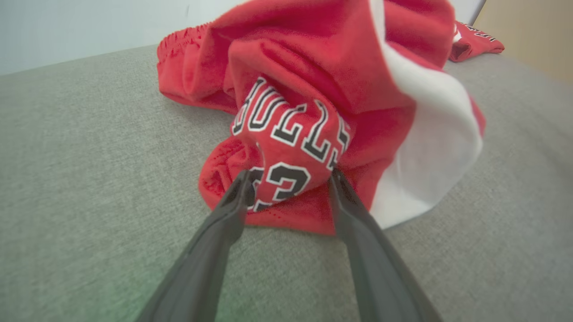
The spot at pixel (247, 285) or the spot at pixel (202, 171), which one's closer?
spot at pixel (247, 285)

How far does the camera sit from the spot at pixel (301, 62)? I need it in millimeters. Leave out the unit.
83

Give the 3D distance separating the spot at pixel (204, 194) and the spot at pixel (202, 171). I need it in millimeters. Leave out the unit.
13

